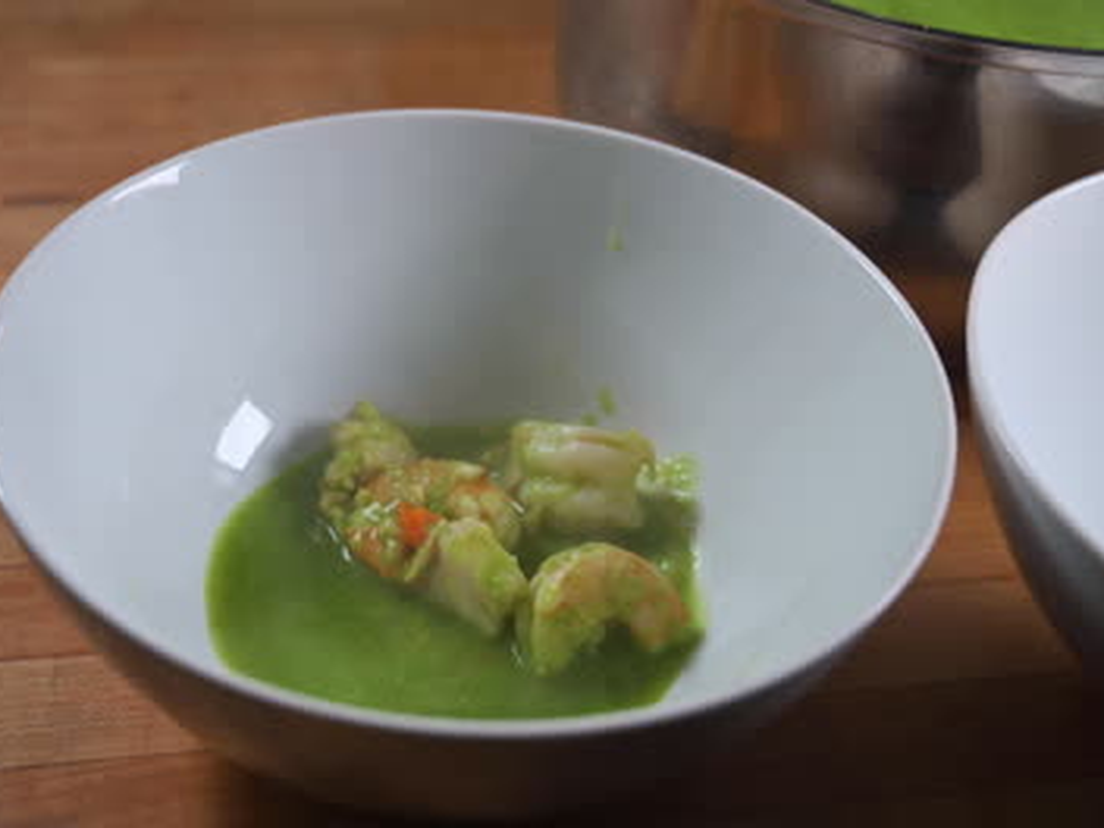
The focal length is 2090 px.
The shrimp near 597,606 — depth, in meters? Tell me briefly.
The z-distance from the camera to the shrimp near 597,606 is 0.387 m.
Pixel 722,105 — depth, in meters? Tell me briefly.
The z-distance from the camera to pixel 722,105 is 0.466 m.
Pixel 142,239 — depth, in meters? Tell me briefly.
The z-distance from the camera to pixel 142,239 is 0.422 m.
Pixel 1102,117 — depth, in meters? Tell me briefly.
The z-distance from the camera to pixel 1102,117 is 0.444 m.
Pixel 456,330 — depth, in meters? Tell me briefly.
The z-distance from the camera to pixel 456,330 is 0.464 m.
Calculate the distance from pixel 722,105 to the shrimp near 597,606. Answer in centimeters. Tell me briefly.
The shrimp near 597,606 lies at a distance from pixel 722,105 of about 13.4 cm.
